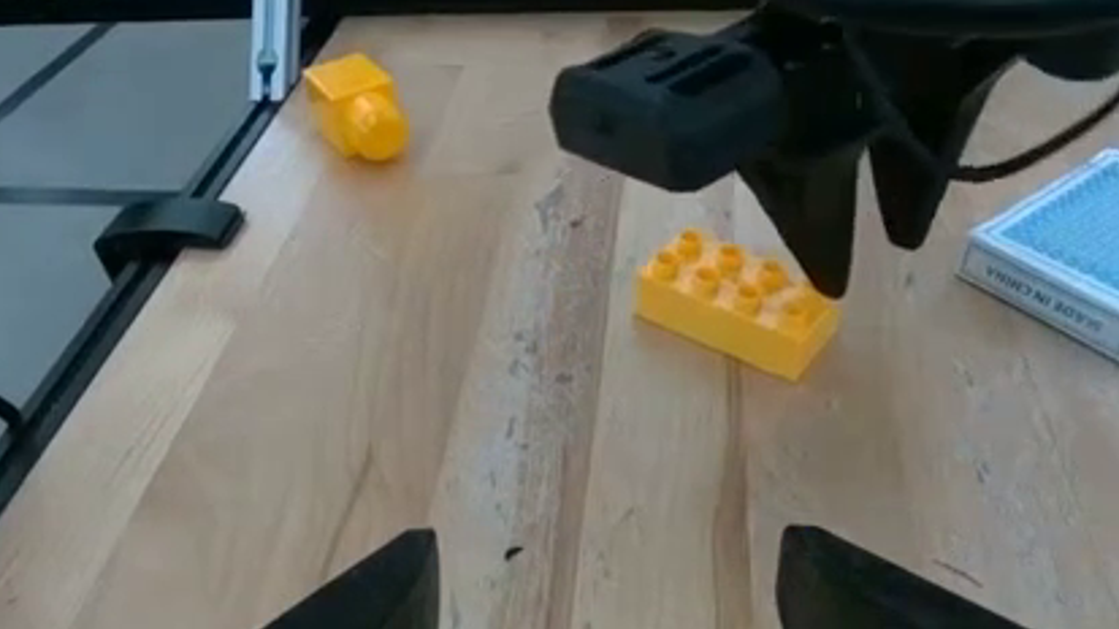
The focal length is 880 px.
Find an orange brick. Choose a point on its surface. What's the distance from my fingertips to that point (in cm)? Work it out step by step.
Where the fingertips would meet: at (609, 559), depth ≈ 10.9 cm
Orange brick: at (738, 305), depth ≈ 28.9 cm
Forward = object depth - fingertip depth = 28.9 - 10.9 = 18.0 cm
Right of the fingertips ≈ 6.0 cm
Down from the fingertips ≈ -5.3 cm
Straight-line distance = √(forward² + right² + down²) = √(18.0² + 6.0² + (-5.3)²) = 19.7 cm
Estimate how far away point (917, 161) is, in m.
0.26
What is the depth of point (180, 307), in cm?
34.3
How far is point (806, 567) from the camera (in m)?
0.10
